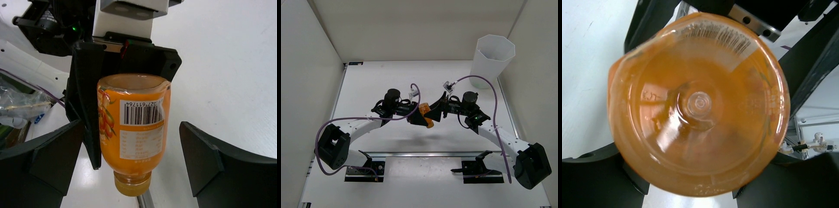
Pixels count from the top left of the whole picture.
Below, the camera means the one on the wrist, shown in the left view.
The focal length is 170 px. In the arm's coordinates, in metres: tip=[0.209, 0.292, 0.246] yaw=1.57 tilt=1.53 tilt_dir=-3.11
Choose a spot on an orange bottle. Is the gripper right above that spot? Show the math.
Orange bottle: pixel (134, 138)
Where the gripper would land: (131, 125)
Error right in the picture ≈ 0.007 m
Error up in the picture ≈ -0.016 m
Picture right, in the arm's axes = (cos(yaw), sin(yaw)) = (cos(1.57), sin(1.57)) = (0.001, 1.000)
Picture up, in the arm's axes = (-sin(yaw), cos(yaw)) = (-1.000, 0.001)
Move = error right * picture right + error up * picture up = 0.007 * (0.001, 1.000) + (-0.016) * (-1.000, 0.001) = (0.016, 0.007) m
Goal = tip + move = (0.209, 0.292) + (0.016, 0.007) = (0.225, 0.299) m
Distance to move = sqrt(0.016^2 + 0.007^2) = 0.017 m
Lined up (within 0.02 m)? 0.017 < 0.02, so yes
